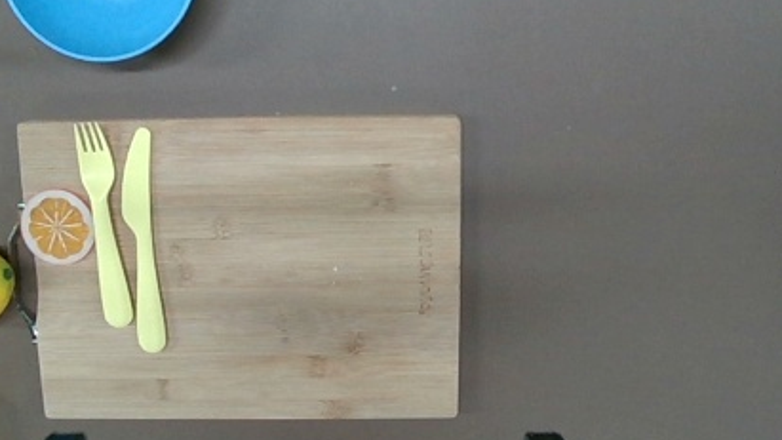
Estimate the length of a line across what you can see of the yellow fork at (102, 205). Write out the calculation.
Real size ≈ 15.8 cm
Edges: (89, 122), (123, 326)
Apparent size = √((123 - 89)² + (326 - 122)²) = 207 px
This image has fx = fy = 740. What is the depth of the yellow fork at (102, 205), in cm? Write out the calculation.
Depth = focal length · real size / apparent size = 740 · 15.8 / 207 = 56.5 cm
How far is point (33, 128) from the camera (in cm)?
54.7
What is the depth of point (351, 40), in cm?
54.4
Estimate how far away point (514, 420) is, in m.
0.59
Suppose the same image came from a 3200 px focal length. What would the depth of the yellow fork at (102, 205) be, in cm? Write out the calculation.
Depth = focal length · real size / apparent size = 3200 · 15.8 / 207 = 244.3 cm
